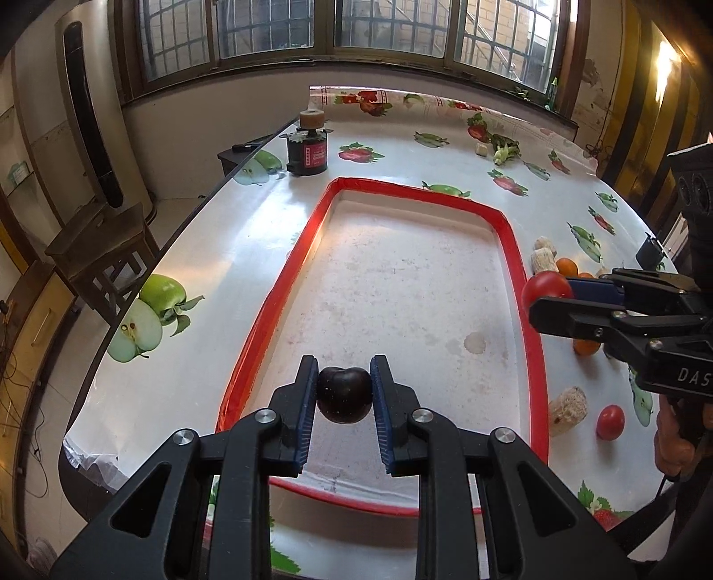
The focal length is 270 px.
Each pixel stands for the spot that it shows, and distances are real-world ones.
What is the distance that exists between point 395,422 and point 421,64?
4.975 feet

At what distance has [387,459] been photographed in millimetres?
70

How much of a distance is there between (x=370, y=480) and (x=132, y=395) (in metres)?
0.181

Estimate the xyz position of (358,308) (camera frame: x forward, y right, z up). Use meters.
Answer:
(0.220, 0.013, -0.012)

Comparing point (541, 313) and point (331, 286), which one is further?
point (331, 286)

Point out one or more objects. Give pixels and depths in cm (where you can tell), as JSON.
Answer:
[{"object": "red-rimmed white tray", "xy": [276, 308], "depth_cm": 19.5}, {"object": "wooden stool", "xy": [103, 254]}, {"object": "small red tomato", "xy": [611, 422]}, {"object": "dark plum", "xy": [344, 395], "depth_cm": 11.1}]

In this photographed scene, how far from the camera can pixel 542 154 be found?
52.9 centimetres

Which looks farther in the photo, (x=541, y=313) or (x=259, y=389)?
(x=259, y=389)

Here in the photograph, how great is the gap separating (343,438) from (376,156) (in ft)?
1.351

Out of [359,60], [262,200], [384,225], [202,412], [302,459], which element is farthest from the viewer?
[359,60]

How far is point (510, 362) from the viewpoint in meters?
0.189

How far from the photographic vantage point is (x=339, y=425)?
0.528ft

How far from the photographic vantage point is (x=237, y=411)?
149 mm

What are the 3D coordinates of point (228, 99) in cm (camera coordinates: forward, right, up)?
(113.2, -62.2, 105.5)

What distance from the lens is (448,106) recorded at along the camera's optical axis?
1.681 ft

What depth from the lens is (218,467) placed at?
0.064 metres

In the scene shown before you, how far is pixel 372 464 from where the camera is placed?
0.145 meters

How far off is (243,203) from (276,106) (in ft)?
4.091
